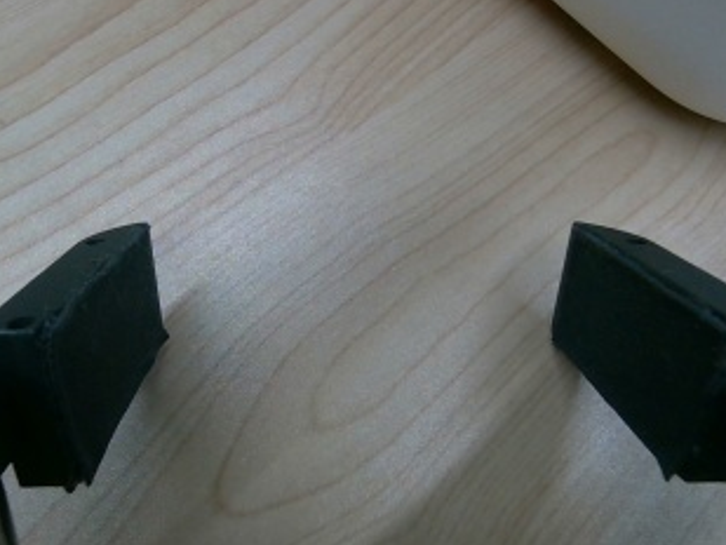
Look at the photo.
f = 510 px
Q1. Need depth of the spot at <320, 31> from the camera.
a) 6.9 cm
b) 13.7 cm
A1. b

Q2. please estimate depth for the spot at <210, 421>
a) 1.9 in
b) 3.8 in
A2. b

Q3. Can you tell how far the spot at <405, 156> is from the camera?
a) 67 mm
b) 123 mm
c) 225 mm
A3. b

